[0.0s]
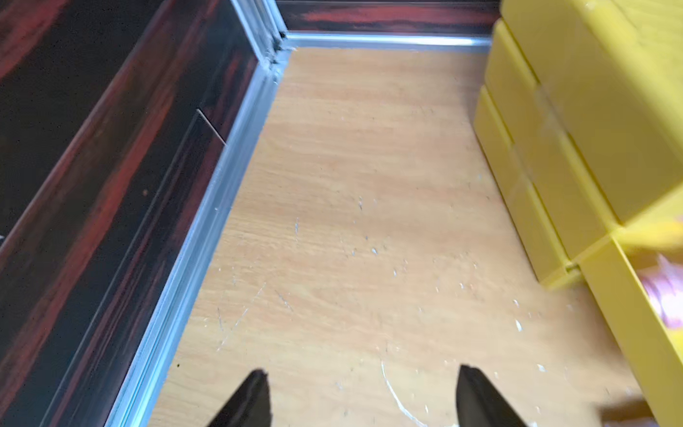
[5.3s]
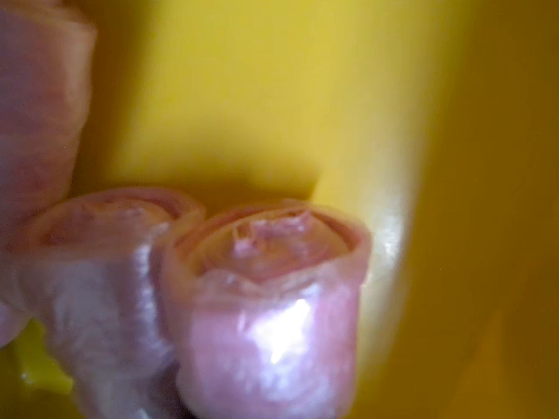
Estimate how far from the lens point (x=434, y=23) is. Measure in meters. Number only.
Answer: 0.075
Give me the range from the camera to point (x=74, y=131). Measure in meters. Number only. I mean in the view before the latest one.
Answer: 0.322
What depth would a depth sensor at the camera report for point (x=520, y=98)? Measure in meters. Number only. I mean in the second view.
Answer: 0.080
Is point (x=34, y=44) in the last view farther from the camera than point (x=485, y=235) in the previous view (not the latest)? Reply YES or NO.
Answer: NO.
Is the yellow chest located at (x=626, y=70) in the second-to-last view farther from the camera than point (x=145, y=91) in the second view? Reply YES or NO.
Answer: YES.
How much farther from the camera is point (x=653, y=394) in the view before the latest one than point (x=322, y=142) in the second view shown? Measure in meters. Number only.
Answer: 0.117
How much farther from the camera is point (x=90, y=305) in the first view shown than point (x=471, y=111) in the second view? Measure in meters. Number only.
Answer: 0.287
